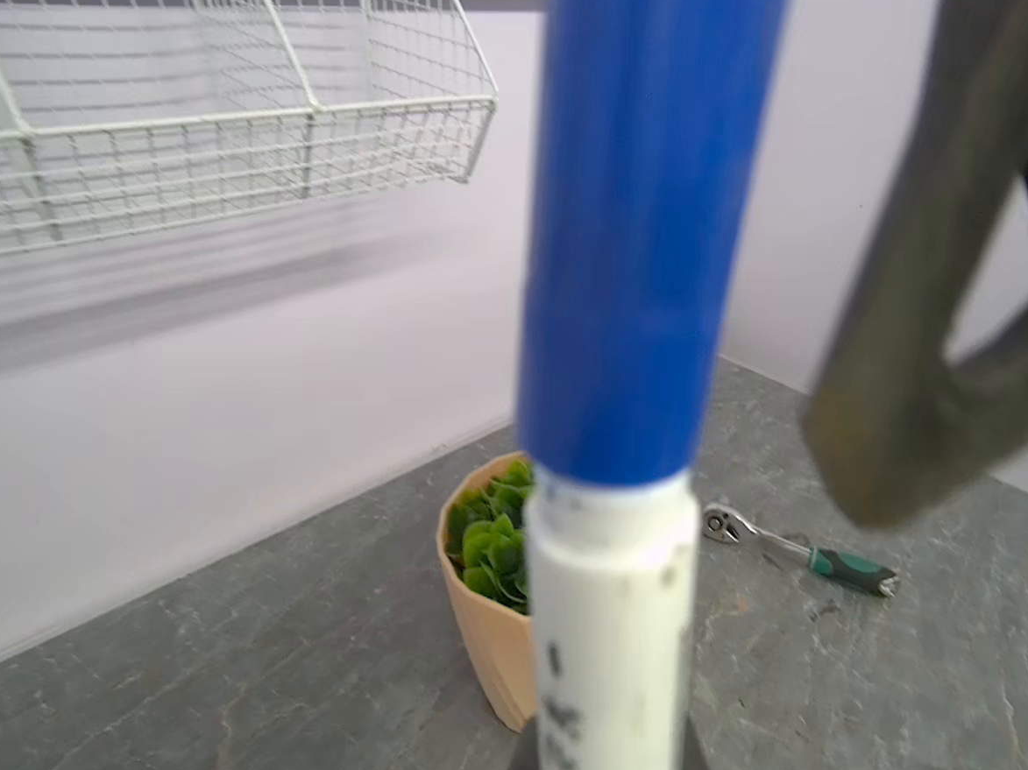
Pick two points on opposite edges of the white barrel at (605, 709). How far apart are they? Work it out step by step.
True size ~ 1.4 cm
Edge pixels: (535, 709), (684, 709)
Size in the image = 684 - 535 = 149 px
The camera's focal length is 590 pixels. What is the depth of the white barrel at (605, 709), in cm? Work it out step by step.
Distance = focal length * true size / size in the image = 590 * 1.4 / 149 = 5.5 cm
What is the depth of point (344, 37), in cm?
41.8
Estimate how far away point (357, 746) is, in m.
0.348
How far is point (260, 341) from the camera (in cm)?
46.3
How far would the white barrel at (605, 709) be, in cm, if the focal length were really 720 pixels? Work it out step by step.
Distance = focal length * true size / size in the image = 720 * 1.4 / 149 = 6.8 cm
